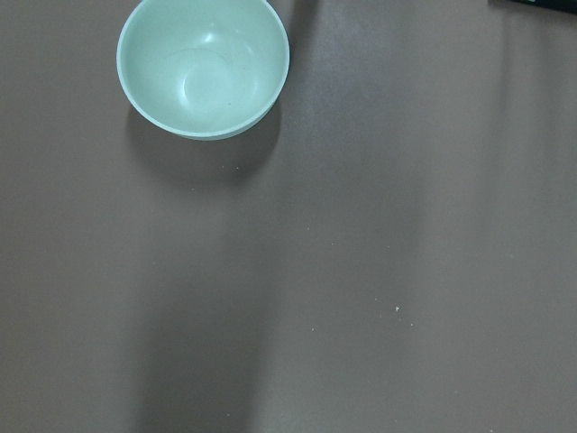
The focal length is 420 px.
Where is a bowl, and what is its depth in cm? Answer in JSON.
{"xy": [203, 63], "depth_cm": 37.9}
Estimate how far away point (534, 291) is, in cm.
35.5
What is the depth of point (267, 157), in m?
0.371
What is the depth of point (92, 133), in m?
0.371
